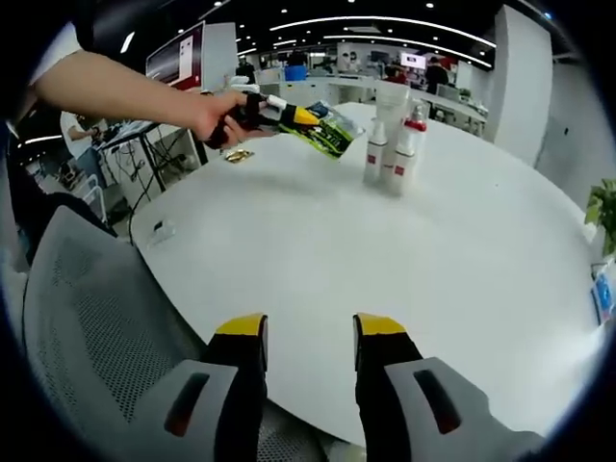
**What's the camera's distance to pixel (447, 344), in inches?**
6 inches.

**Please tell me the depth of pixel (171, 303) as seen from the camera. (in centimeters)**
20 centimeters.

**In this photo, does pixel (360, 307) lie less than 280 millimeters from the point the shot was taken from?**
Yes.

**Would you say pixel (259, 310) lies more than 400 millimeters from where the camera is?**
No.

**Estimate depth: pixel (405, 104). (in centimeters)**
25 centimeters.

